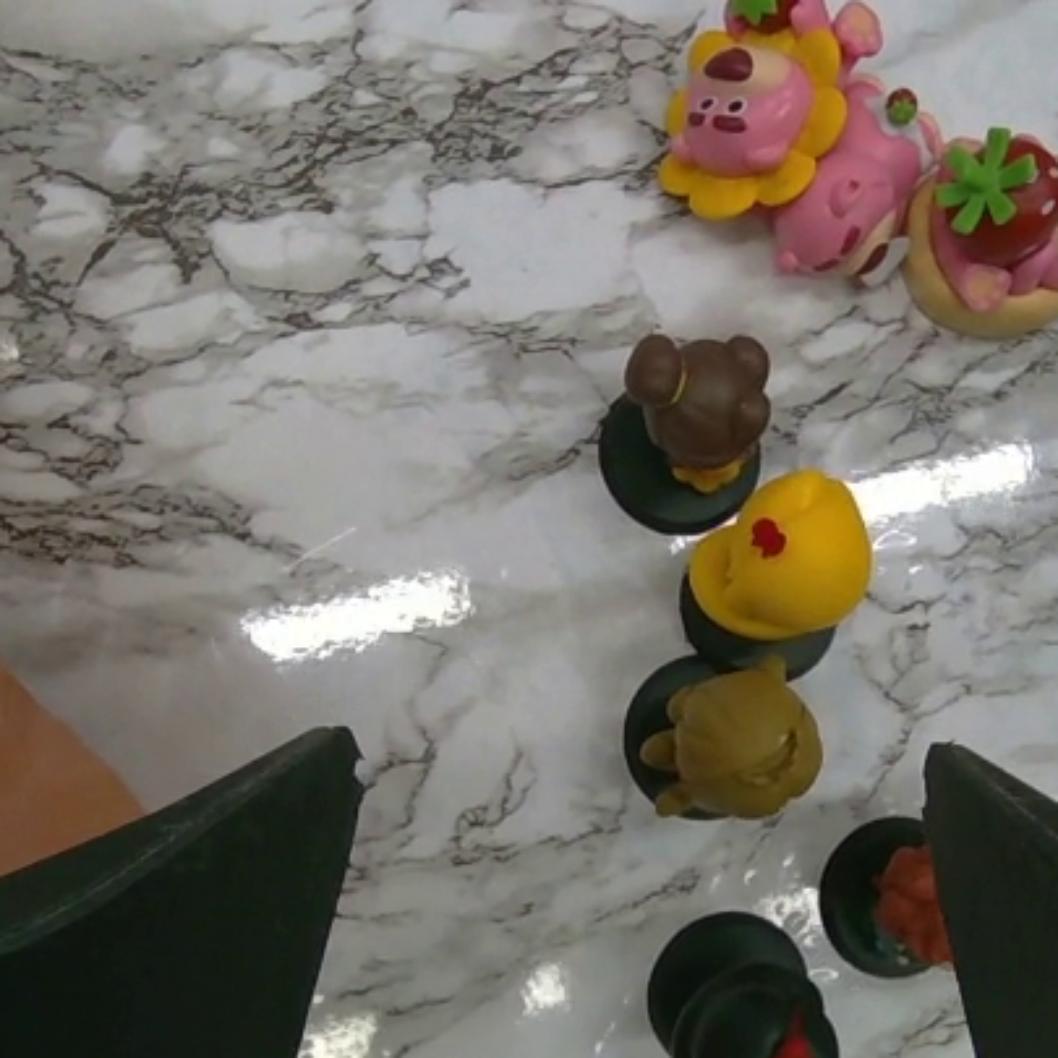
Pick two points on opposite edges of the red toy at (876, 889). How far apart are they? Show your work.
Real span ~ 4.5 cm
Endpoints: (863, 829), (897, 979)
Span in pixels = sqrt((897 - 863)**2 + (979 - 829)**2) = 154 px
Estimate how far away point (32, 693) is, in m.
0.265
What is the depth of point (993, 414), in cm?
31.4
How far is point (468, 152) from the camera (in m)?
0.290
